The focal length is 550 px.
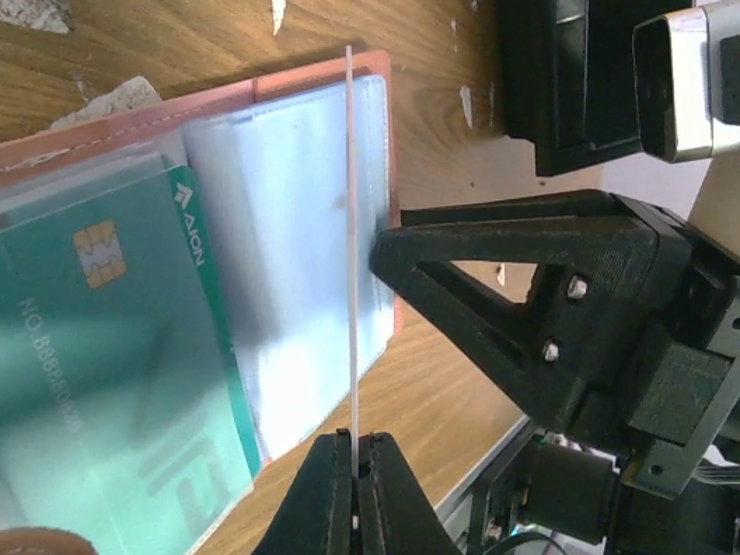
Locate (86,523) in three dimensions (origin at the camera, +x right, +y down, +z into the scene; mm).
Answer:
(-52, 45, 99)

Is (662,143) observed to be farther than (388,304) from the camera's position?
No

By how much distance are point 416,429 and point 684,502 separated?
0.210m

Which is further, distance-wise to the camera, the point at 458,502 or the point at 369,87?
the point at 458,502

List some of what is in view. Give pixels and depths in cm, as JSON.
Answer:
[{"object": "white credit card", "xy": [352, 238], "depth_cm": 17.4}, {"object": "teal credit card", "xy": [74, 351], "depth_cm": 9.3}]

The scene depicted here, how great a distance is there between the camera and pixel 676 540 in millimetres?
342

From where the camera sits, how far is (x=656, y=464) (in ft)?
0.488

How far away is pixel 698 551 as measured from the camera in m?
0.335

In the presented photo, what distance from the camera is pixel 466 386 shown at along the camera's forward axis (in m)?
0.313

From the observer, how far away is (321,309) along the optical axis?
0.542 feet

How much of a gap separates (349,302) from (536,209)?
0.072 metres

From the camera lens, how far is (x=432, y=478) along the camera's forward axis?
291mm

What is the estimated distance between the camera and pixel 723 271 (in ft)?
0.487

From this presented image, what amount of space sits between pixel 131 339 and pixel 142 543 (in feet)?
0.145

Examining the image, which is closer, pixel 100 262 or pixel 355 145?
pixel 100 262

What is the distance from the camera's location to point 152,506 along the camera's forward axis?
0.113 m

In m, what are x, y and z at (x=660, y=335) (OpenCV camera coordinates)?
(0.075, 0.015, 0.144)
